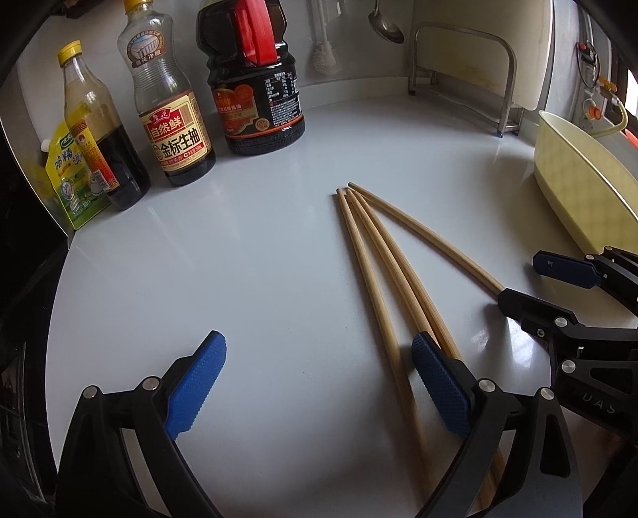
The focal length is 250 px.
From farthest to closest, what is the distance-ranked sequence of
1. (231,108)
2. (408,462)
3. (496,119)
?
(496,119), (231,108), (408,462)

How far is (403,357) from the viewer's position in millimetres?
115

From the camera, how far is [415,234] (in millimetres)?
162

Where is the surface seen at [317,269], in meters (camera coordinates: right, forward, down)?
(-0.001, 0.153, 0.002)

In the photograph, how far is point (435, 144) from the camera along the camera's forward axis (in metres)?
0.24

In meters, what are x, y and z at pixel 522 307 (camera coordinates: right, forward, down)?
(0.112, 0.099, 0.023)

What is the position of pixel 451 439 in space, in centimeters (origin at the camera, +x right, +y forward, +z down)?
(6.5, 8.4, 8.6)

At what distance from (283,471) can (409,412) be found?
0.223ft

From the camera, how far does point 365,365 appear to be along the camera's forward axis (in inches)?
4.52

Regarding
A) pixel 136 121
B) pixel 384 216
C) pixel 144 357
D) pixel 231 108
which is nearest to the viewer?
pixel 144 357

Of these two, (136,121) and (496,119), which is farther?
(496,119)

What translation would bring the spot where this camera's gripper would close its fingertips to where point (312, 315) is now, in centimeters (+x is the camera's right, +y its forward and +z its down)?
(-0.4, 0.5, -0.7)

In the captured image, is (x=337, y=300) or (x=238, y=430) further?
(x=337, y=300)

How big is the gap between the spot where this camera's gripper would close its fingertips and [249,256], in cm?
7.2

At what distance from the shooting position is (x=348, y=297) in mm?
140

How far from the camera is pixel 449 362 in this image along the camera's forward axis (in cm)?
8.2

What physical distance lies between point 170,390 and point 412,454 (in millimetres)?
108

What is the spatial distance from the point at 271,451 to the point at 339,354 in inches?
2.47

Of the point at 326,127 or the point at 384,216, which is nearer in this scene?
the point at 384,216

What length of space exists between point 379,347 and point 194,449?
0.385 ft

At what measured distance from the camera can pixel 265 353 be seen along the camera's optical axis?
0.406ft

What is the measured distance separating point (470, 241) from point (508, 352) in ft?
0.28

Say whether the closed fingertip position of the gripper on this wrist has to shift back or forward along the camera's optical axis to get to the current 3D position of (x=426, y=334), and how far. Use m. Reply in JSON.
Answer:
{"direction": "back", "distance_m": 0.026}

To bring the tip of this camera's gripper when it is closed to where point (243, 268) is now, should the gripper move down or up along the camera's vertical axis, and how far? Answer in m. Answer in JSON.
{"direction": "up", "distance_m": 0.033}

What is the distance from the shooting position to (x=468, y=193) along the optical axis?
0.609ft

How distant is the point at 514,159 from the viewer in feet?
0.74

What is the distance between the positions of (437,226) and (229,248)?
0.15 metres
